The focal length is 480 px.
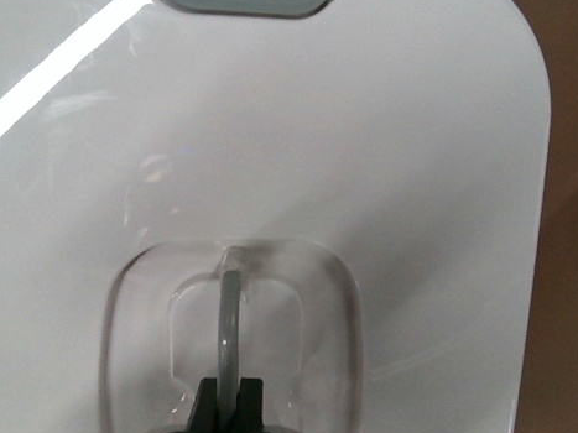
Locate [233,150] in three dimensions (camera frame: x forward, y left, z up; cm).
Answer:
(17.0, 2.0, 2.4)

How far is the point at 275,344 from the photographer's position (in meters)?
0.191

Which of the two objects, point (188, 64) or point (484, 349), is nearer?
point (188, 64)

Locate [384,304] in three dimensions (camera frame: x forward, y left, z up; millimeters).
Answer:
(191, -37, -35)

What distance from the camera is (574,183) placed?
0.428 m

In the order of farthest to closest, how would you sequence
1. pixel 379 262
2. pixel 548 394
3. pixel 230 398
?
pixel 548 394
pixel 379 262
pixel 230 398

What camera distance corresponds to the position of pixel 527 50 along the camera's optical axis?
0.565 ft

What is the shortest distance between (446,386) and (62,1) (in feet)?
0.647

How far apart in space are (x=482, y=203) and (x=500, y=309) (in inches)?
1.69

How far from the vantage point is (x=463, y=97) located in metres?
0.175

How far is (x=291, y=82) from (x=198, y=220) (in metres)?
0.060

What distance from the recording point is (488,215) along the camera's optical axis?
0.611ft

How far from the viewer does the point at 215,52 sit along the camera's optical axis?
0.527ft

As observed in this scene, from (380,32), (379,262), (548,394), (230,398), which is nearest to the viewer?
(230,398)

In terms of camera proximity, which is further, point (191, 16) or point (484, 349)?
point (484, 349)

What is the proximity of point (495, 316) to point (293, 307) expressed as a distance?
79 millimetres

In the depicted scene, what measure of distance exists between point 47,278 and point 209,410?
7.9 centimetres

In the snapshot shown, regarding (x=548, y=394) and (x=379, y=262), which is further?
(x=548, y=394)

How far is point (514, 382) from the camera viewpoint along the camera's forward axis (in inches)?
7.68

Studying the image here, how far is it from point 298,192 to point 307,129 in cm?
2.3

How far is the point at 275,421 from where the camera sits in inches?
7.55

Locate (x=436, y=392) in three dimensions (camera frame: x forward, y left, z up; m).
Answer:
(0.194, -0.059, -0.071)

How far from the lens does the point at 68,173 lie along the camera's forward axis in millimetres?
162
